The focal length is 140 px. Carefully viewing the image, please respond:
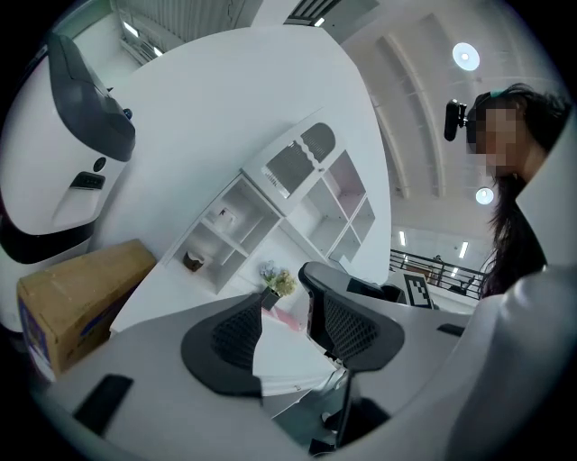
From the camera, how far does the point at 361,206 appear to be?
1.11 m

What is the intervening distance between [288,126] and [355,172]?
588 mm

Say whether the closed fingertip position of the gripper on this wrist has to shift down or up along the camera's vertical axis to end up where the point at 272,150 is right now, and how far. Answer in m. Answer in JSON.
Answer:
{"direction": "up", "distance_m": 0.410}

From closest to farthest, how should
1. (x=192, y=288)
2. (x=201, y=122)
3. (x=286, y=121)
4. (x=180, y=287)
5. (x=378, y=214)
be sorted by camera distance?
(x=180, y=287), (x=192, y=288), (x=201, y=122), (x=286, y=121), (x=378, y=214)

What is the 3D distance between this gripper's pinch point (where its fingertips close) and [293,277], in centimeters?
97.6

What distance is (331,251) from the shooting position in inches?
34.31

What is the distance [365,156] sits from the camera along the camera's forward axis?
4.322 feet

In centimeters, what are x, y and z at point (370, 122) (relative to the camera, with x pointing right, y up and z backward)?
(104.1, 139.1, -133.0)

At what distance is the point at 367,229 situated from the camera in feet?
3.59

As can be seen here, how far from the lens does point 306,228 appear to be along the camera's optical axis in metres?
1.04

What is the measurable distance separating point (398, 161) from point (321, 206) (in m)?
5.02

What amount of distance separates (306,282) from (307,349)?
86.4 cm

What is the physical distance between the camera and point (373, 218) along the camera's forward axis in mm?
1120

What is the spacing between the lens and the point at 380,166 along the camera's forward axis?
152.6 cm

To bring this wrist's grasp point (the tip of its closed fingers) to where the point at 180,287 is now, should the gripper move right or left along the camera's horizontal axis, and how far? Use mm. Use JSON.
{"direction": "left", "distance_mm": 418}

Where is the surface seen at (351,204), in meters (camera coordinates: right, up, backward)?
(0.482, 0.191, -1.000)

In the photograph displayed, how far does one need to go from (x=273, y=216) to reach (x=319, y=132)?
55.2 centimetres

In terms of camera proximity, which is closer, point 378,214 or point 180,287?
point 180,287

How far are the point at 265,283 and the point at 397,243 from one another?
295.93 inches

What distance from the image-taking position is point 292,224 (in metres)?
0.70

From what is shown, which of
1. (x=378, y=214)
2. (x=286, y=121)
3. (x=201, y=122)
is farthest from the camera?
(x=378, y=214)

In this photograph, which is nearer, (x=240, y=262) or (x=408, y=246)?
(x=240, y=262)

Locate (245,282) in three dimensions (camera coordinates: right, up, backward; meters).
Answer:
(-0.290, -0.353, -0.841)

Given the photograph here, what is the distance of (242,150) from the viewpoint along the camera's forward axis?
2.362 ft

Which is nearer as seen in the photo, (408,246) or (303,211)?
(303,211)

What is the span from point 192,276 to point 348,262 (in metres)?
0.90

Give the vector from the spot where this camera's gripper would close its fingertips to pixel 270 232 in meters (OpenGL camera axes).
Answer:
(-0.100, 0.036, -0.526)
